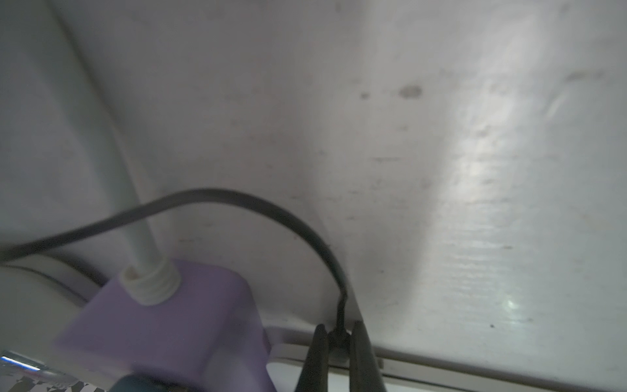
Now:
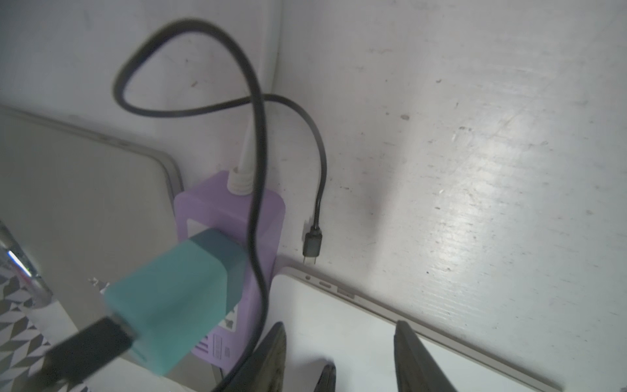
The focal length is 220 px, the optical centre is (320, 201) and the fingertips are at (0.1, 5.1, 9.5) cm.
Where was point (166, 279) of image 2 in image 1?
out of view
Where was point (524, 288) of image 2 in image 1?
out of view
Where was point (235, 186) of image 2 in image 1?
[142, 295]
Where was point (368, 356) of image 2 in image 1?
out of view
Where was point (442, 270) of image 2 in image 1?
[519, 322]
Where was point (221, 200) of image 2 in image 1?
[130, 325]
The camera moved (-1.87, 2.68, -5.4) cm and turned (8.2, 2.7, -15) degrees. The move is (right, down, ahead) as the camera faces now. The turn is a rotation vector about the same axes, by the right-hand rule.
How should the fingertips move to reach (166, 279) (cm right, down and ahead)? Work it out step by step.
Match in image 1: out of view, so can't triangulate
Depth ≈ 8.8 cm
Right of the camera ≈ -6.2 cm
Down from the camera ≈ 2.9 cm
Offset = (right, down, depth) - fingertips = (-6.2, 2.9, 8.8) - (0.1, 5.1, 9.5) = (-6.3, -2.2, -0.7) cm
Between the fingers? no
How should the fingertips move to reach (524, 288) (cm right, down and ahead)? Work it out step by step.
Match in image 1: out of view, so can't triangulate
Depth ≈ 11.5 cm
Right of the camera ≈ 10.7 cm
Down from the camera ≈ 4.2 cm
Offset = (right, down, depth) - fingertips = (10.7, 4.2, 11.5) - (0.1, 5.1, 9.5) = (10.6, -0.9, 2.0) cm
Between the fingers? no
